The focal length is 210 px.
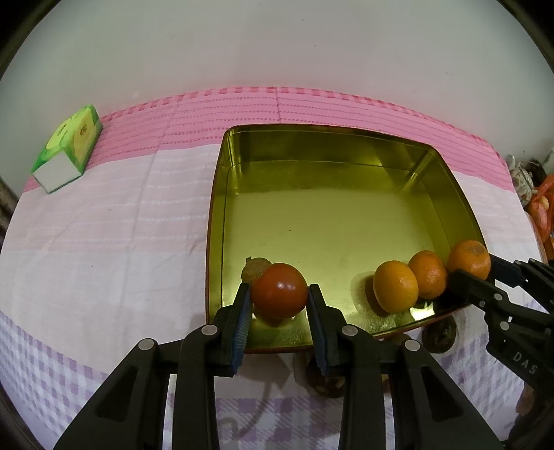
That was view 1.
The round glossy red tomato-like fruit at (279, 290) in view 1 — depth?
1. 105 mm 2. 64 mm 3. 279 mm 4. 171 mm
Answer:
1.
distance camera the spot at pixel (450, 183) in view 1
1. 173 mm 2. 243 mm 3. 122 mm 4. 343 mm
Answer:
1.
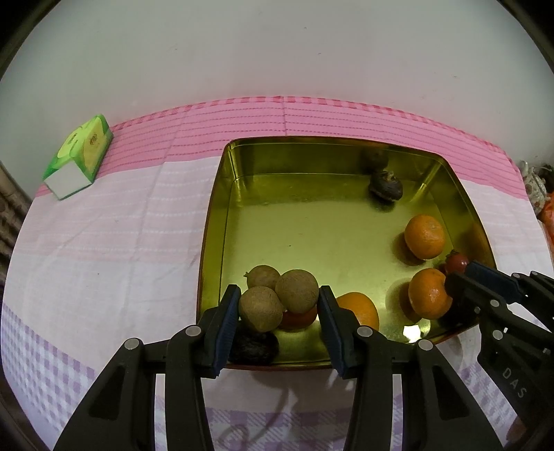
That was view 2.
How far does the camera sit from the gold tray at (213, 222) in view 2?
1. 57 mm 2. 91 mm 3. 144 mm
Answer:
3.
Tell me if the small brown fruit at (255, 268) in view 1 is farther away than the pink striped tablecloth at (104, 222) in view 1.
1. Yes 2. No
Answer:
2.
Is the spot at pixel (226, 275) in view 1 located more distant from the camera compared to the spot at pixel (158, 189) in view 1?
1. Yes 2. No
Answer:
2.
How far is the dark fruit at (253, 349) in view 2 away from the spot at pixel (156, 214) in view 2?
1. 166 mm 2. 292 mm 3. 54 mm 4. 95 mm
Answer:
1.
